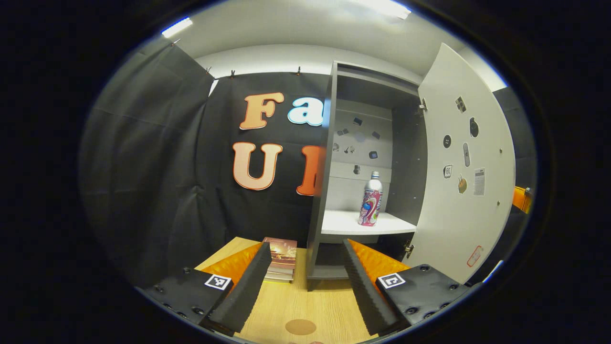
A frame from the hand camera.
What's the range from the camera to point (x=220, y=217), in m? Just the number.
0.855
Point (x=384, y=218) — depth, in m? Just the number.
0.527
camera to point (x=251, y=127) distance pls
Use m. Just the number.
0.850
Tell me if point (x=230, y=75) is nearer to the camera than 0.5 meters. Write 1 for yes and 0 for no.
0
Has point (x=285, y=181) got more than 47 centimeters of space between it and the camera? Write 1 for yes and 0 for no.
1
